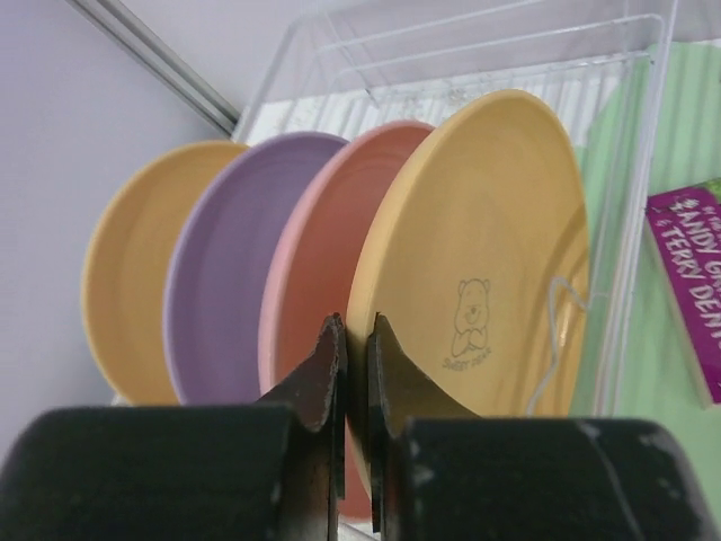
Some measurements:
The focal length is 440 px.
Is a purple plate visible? Yes.
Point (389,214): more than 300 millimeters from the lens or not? No.
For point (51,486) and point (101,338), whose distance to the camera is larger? Point (101,338).
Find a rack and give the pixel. (473,51)
